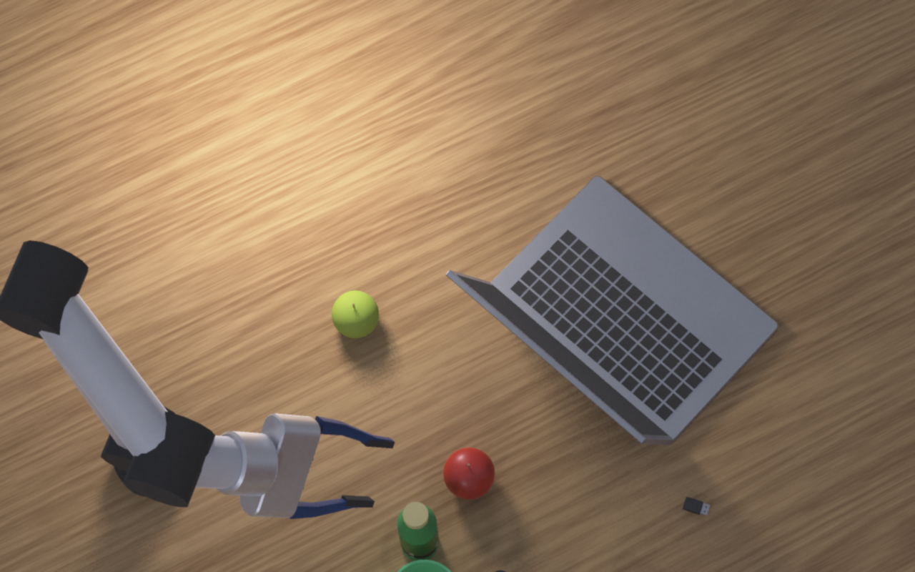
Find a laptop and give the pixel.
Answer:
(625, 314)

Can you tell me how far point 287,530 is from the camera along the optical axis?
2684 millimetres

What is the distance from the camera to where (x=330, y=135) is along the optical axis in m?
2.875

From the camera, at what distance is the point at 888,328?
9.062ft

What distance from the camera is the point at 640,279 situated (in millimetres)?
2780

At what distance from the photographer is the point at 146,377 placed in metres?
2.760

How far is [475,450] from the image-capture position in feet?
8.745

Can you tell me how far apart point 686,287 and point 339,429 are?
25.18 inches

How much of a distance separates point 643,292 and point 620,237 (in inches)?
3.25

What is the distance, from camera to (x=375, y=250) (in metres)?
2.815

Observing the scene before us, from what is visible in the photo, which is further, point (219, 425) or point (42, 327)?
point (219, 425)

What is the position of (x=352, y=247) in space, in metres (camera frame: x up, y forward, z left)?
(0.050, 2.817, 0.137)

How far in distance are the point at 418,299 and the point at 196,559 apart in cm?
43.7

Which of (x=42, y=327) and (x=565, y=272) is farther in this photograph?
(x=565, y=272)

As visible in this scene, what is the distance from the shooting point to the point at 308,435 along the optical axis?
7.483ft

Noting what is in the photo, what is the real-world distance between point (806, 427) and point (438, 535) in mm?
485

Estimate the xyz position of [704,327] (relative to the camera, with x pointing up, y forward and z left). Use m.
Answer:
(-0.052, 2.755, -0.315)
